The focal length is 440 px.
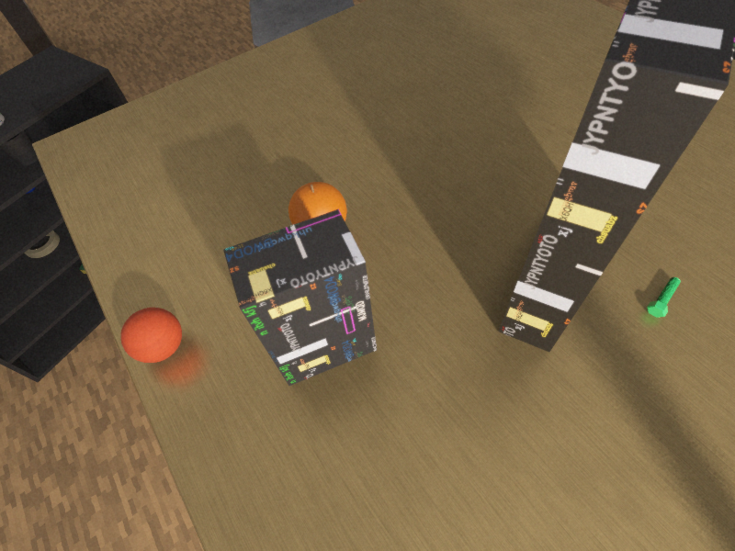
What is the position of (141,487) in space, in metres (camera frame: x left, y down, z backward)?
(0.662, 0.619, -1.290)

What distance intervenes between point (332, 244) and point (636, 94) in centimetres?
20.9

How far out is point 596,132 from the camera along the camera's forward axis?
244 mm

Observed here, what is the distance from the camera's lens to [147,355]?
0.433 metres

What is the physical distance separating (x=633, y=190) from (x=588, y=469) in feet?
0.828

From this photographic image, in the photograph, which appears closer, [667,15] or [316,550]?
[667,15]

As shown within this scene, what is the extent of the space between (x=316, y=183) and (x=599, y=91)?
1.112 ft

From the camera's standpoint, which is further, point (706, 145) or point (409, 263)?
point (706, 145)

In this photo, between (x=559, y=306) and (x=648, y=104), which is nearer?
(x=648, y=104)

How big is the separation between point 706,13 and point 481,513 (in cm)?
37.3

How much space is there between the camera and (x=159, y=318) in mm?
439

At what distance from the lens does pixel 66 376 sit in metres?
1.504

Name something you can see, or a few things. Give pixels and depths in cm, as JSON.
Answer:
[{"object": "ball", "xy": [151, 334], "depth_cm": 42.9}, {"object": "box", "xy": [305, 295], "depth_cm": 32.9}, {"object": "bolt", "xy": [663, 298], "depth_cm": 45.4}]

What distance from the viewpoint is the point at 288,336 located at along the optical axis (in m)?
0.366

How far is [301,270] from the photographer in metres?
0.324

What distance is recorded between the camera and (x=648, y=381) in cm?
42.0

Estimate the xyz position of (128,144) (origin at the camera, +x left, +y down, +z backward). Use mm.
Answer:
(366, -200, -674)

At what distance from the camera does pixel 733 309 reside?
1.490 feet
